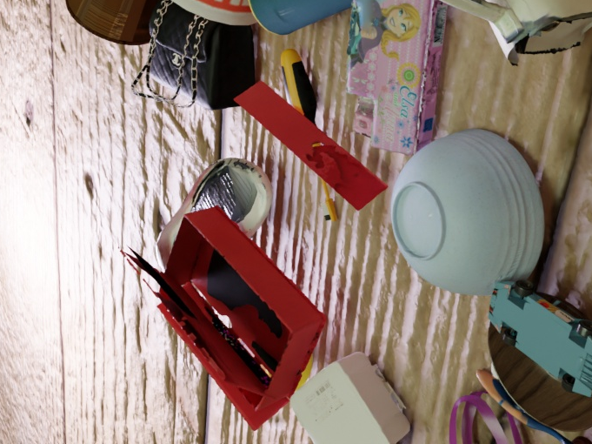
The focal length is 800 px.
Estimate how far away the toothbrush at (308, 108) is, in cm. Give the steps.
Opposite edges: (290, 48), (330, 220)
Actual size across the line of sight ≈ 19.4 cm
Apparent size = √((330 - 290)² + (220 - 48)²) = 177 px
Depth = focal length × actual size / apparent size = 800 × 19.4 / 177 = 87.7 cm
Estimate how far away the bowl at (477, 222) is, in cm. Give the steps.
Opposite edges: (468, 128), (468, 294)
Actual size across the line of sight ≈ 14.4 cm
Apparent size = 294 - 128 = 166 px
Depth = focal length × actual size / apparent size = 800 × 14.4 / 166 = 69.4 cm
